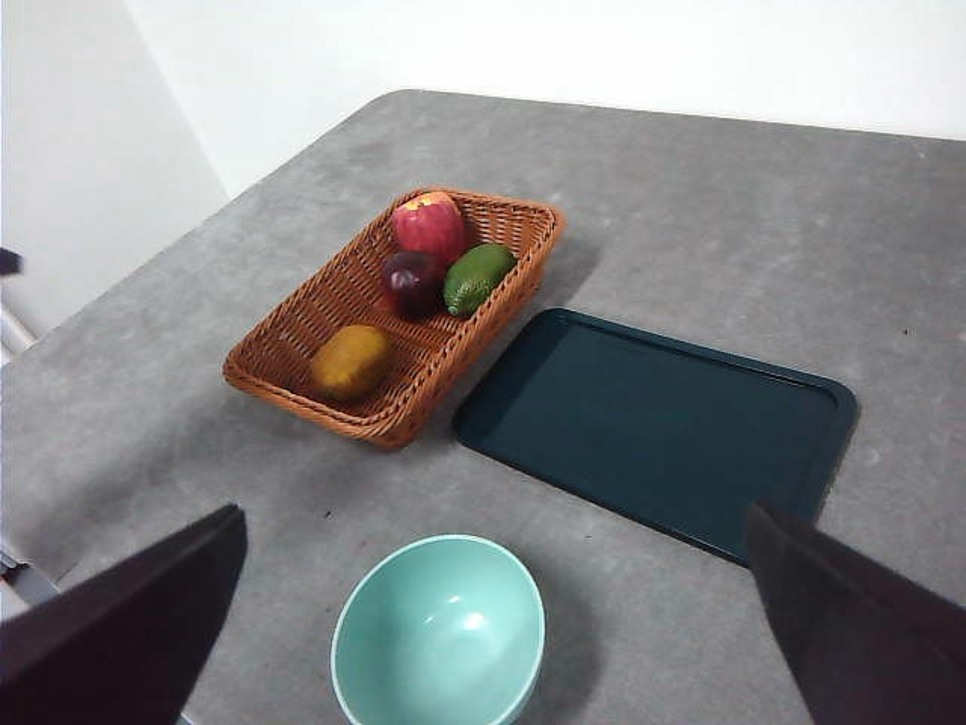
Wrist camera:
**Estimate depth: the dark teal rectangular tray at pixel <669, 431>. No need to be exact. Tell me briefly.**
The camera is separated from the dark teal rectangular tray at pixel <669, 431> by 0.50 metres.

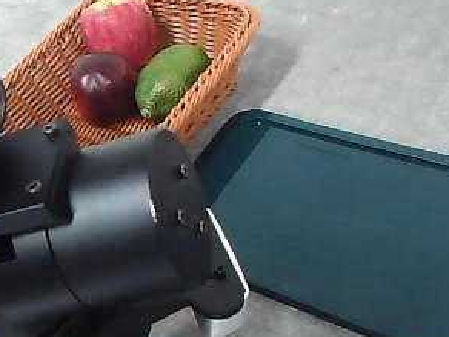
**Estimate depth: the green fruit at pixel <174, 68>. No need to be exact. Tell me briefly.**
The camera is separated from the green fruit at pixel <174, 68> by 0.58 metres.

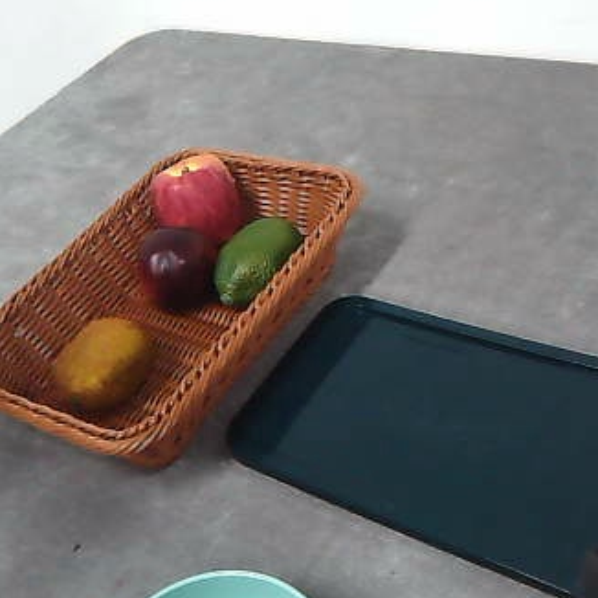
**Estimate depth: the dark teal rectangular tray at pixel <516, 454>. No need to be exact. Tell me briefly.**
The camera is separated from the dark teal rectangular tray at pixel <516, 454> by 0.49 metres.

